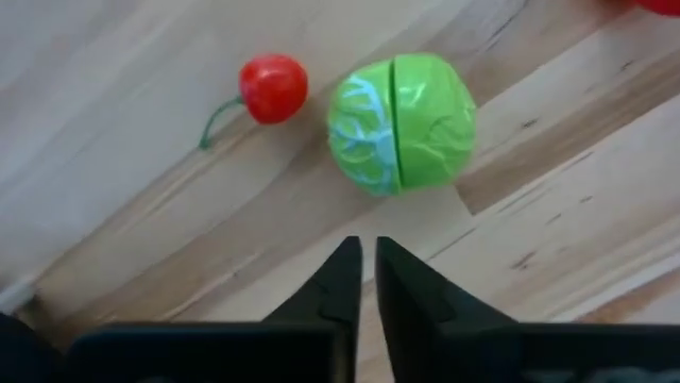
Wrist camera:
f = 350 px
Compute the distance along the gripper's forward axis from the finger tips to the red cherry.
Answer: 3.2 cm
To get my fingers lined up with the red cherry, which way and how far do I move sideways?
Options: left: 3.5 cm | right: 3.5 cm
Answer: left: 3.5 cm
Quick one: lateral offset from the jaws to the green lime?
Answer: right: 0.9 cm
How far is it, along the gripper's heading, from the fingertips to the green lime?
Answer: 1.4 cm
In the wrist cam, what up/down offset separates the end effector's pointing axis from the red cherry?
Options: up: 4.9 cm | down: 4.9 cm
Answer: up: 4.9 cm
